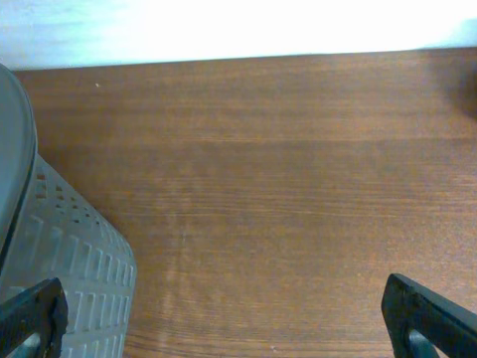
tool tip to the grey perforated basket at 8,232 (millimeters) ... 106
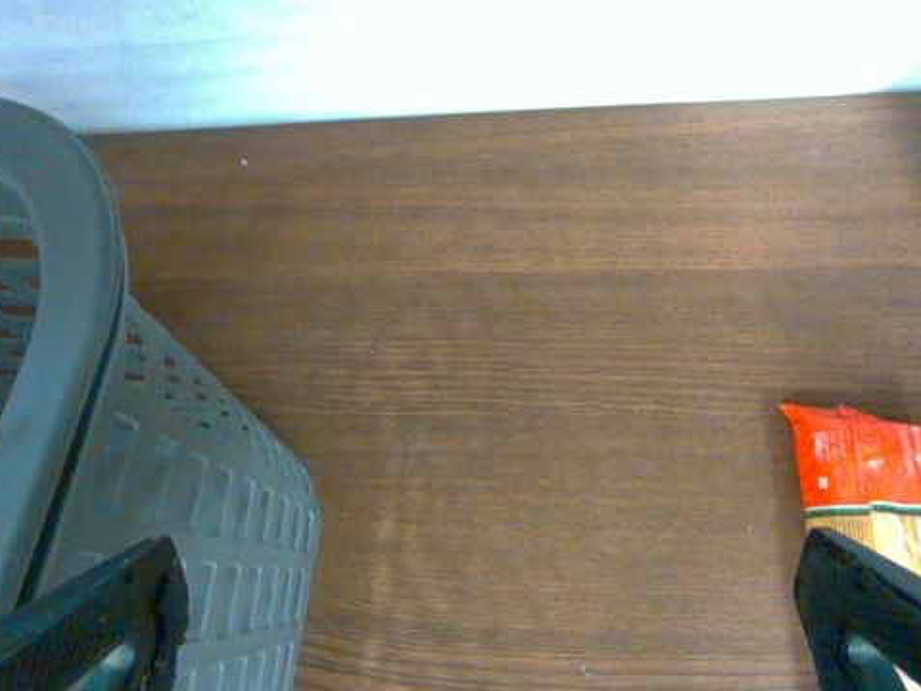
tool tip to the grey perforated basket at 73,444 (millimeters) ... 106
